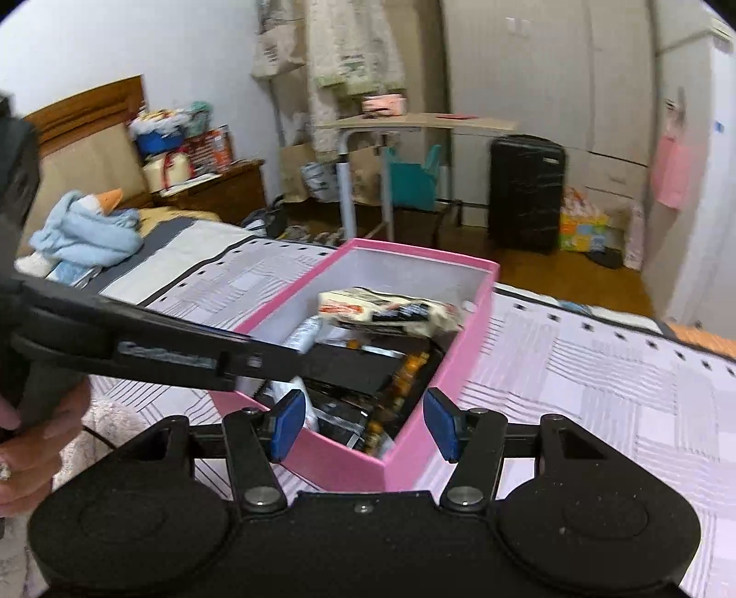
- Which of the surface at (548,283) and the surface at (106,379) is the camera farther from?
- The surface at (548,283).
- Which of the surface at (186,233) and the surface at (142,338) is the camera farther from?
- The surface at (186,233).
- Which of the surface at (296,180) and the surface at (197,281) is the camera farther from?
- The surface at (296,180).
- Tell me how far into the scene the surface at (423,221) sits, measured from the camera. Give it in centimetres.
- Approximately 158.9 cm.
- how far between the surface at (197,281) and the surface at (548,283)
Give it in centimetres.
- Approximately 129.6 cm.
